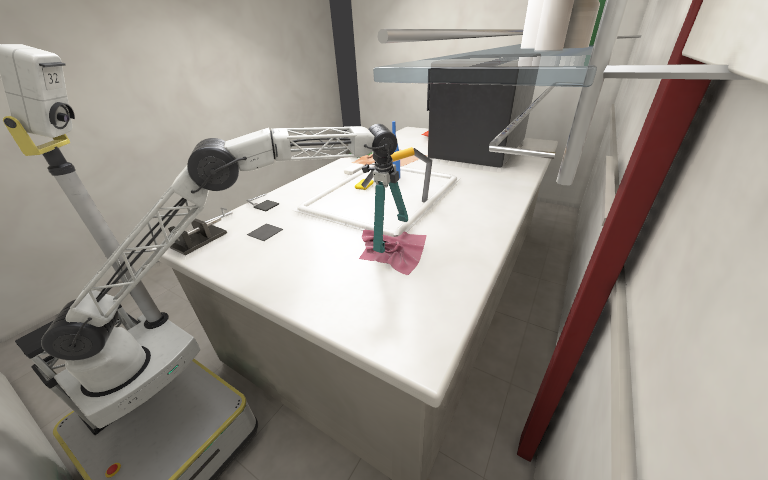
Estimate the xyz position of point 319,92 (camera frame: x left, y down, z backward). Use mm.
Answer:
(821, -1878, -3944)

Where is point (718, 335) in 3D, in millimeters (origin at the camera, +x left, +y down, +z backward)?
(-393, 112, -364)

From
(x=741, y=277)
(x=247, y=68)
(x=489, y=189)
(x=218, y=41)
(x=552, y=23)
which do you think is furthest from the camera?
(x=247, y=68)

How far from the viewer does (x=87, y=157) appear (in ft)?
7.257

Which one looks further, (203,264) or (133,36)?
(133,36)

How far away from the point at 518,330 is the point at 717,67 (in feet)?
6.180

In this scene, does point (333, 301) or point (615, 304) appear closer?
point (615, 304)

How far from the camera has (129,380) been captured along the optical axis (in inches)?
42.64

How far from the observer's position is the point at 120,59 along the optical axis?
2.232m

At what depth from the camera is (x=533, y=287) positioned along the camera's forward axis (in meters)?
2.313

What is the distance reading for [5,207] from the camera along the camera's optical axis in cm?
194.2

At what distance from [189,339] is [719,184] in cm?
156.0

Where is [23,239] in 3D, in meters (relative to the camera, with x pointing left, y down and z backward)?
(2.377, -0.003, -2.043)

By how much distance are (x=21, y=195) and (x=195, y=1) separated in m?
1.923

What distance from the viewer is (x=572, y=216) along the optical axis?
10.422ft

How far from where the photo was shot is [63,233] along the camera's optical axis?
2204 millimetres

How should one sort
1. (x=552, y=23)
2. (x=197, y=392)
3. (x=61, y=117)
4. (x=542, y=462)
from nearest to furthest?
(x=552, y=23)
(x=61, y=117)
(x=542, y=462)
(x=197, y=392)

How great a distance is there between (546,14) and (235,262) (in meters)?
1.300

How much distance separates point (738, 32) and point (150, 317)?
172.6 centimetres

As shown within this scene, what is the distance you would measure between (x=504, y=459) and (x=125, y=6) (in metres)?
3.621

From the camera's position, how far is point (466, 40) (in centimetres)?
310.7

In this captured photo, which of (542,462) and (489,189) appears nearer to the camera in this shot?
(542,462)

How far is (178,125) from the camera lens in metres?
2.660
